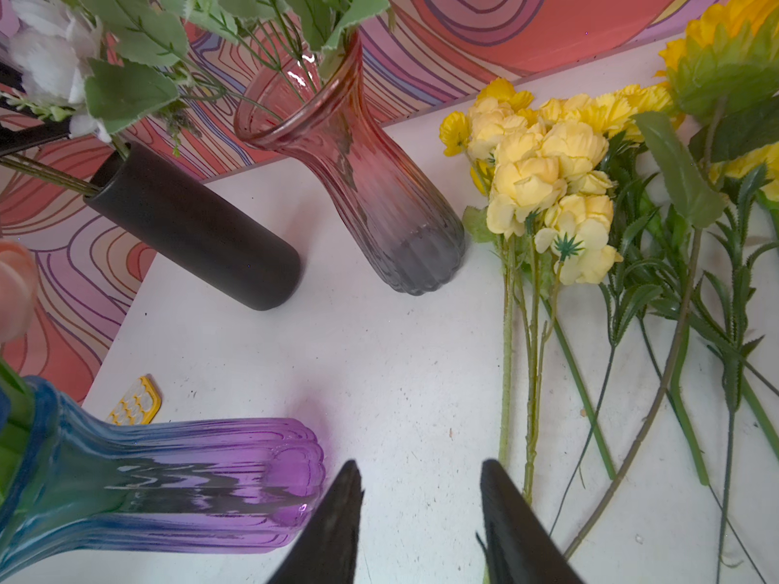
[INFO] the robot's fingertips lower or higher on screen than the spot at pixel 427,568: Higher
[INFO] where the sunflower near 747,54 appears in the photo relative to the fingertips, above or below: Above
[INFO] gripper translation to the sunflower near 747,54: Right: 210 mm, up: 121 mm, forward: 191 mm
